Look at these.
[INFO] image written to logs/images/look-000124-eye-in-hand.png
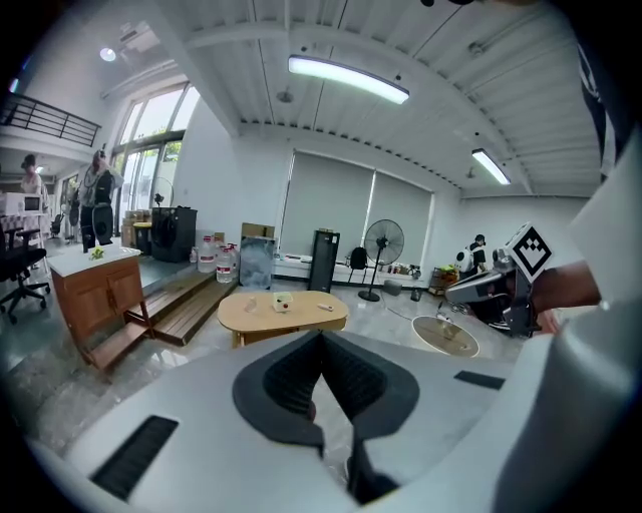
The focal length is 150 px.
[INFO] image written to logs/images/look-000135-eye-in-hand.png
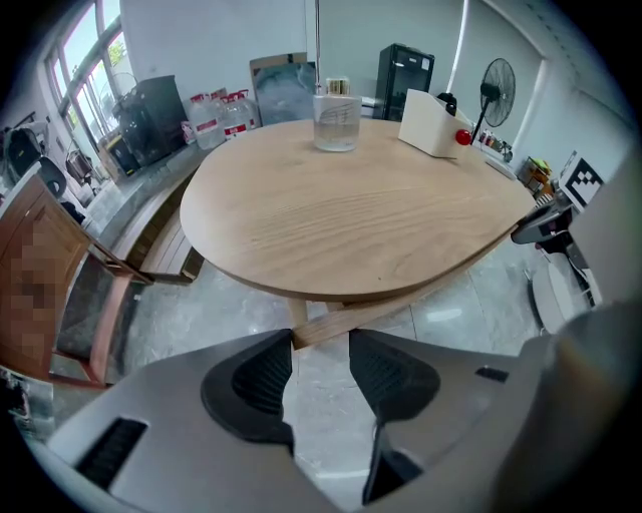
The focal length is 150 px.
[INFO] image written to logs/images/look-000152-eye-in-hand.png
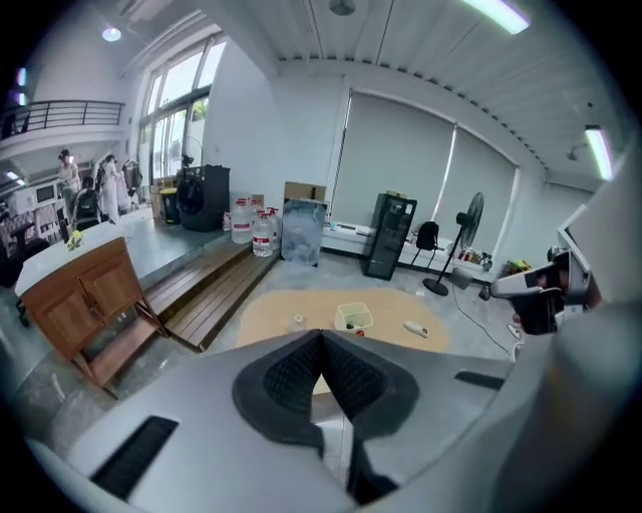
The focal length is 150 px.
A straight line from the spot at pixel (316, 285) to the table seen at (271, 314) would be 1.04 metres long.
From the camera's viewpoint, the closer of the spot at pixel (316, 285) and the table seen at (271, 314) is the table seen at (271, 314).
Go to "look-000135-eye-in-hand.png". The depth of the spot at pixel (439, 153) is 0.20 metres.
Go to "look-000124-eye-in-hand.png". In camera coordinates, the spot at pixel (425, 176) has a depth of 3.02 metres.
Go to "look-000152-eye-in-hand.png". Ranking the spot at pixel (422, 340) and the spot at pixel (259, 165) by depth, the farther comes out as the spot at pixel (259, 165).
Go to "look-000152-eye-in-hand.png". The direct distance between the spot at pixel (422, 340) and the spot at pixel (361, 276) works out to 1.41 metres.
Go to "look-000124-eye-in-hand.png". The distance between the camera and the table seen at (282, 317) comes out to 0.98 metres.
